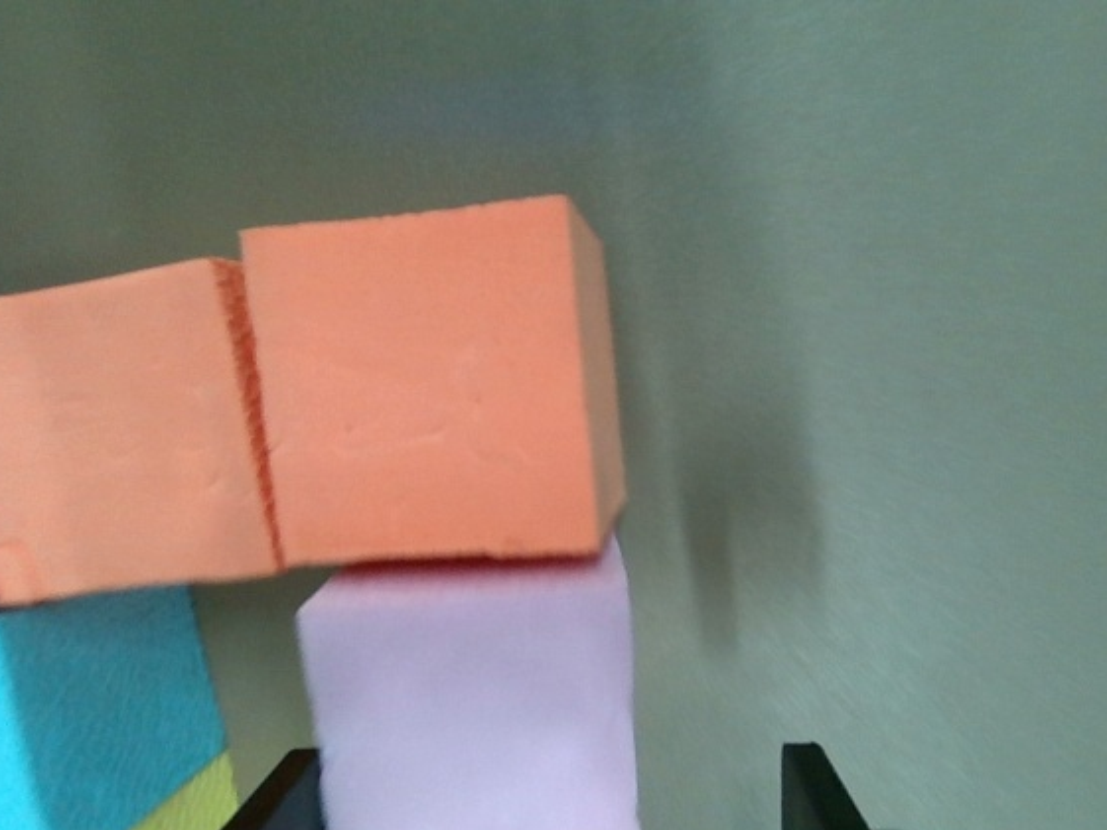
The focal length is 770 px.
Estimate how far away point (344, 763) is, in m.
0.14
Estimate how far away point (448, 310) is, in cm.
12.9
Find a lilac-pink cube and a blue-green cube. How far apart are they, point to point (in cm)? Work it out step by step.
Lilac-pink cube: pixel (468, 760), depth: about 13.9 cm
Blue-green cube: pixel (73, 730), depth: about 16.6 cm
Offset in the image plane: about 9.2 cm
Depth offset = 16.6 - 13.9 = 2.7 cm
Total distance = sqrt(offset in the image plane^2 + depth offset^2) = sqrt(9.2^2 + 2.7^2) = 9.6 cm
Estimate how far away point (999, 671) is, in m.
0.19
